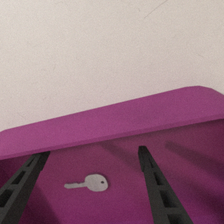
Question: What's the depth of the bin at (184, 154) in this frame? A rough figure will do.
Answer: 16 centimeters from the camera.

Question: How far apart are the key at (91, 182) and the bin at (184, 154) in real space, point to point? A rough figure will do.
Answer: My estimate is 11 centimeters.

Question: How far back from the spot at (60, 64) is the key at (91, 182) along the optical axis? A rough figure will do.
Answer: by 4 centimeters

Question: In terms of distance from the camera, does the spot at (116, 203) exceed the spot at (107, 116)?
Answer: yes

Question: Say how far the spot at (60, 64) is from the spot at (116, 203). A rough figure will do.
Answer: Estimated: 17 centimeters.

Question: Which has the lower depth value, the spot at (5, 97) or the spot at (170, 65)?
Answer: The spot at (170, 65) is nearer the lens.

